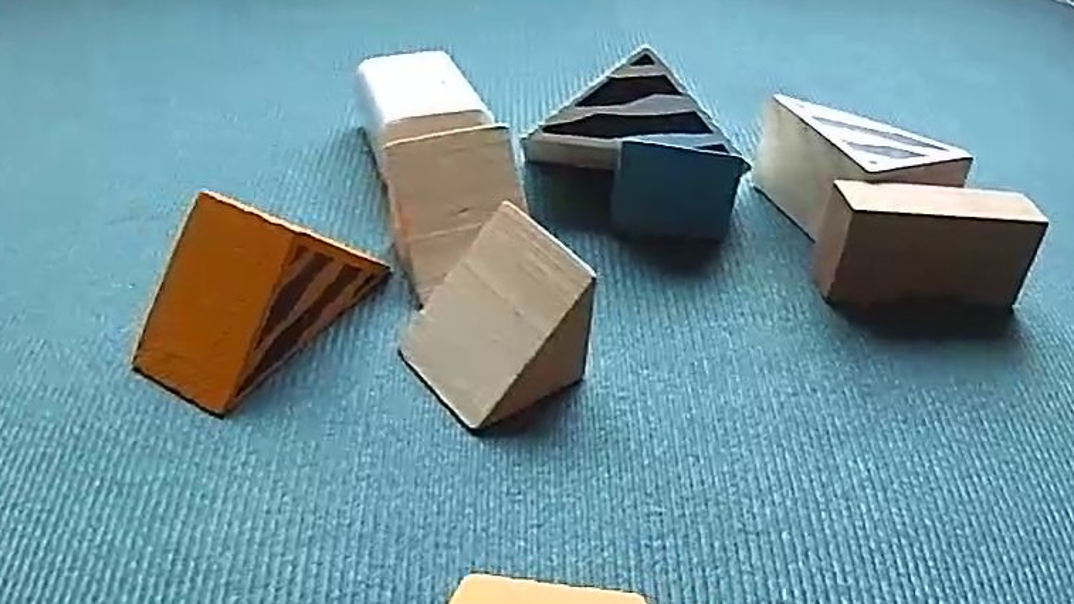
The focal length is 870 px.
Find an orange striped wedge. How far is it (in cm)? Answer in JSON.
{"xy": [251, 304], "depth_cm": 16.5}
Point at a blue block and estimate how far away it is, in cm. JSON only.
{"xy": [677, 186], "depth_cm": 20.2}
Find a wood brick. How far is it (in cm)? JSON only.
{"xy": [932, 243], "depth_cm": 18.9}
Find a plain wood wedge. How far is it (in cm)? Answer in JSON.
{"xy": [507, 318], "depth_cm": 16.8}
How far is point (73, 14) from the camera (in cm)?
32.0
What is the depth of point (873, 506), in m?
0.159
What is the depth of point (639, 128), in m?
0.206
